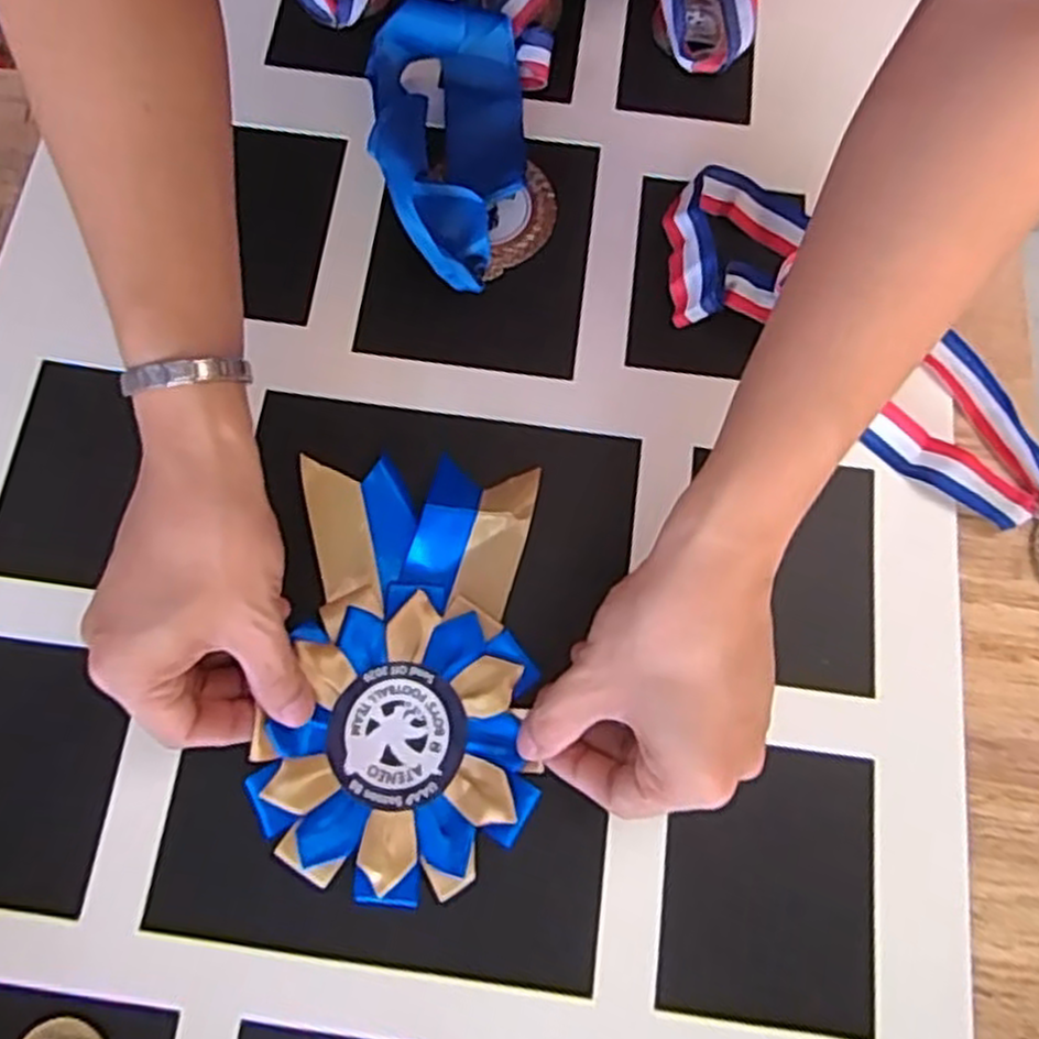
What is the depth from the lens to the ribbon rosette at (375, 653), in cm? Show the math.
Opposite edges: (389, 461), (369, 906)
Actual size across the view: about 20.0 cm
Apparent size = sqrt((389 - 369)^2 + (906 - 461)^2) = 445 px
Focal length: about 850 px
Depth = focal length * actual size / apparent size = 850 * 20.0 / 445 = 38.2 cm
